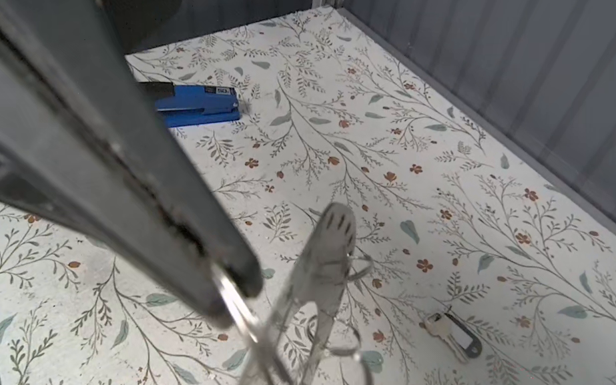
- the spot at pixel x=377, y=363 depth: 41.5 centimetres
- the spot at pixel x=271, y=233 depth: 49.8 centimetres
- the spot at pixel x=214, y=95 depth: 58.7 centimetres
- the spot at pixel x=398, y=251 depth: 50.1 centimetres
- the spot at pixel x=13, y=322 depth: 39.8 centimetres
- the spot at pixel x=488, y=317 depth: 46.0 centimetres
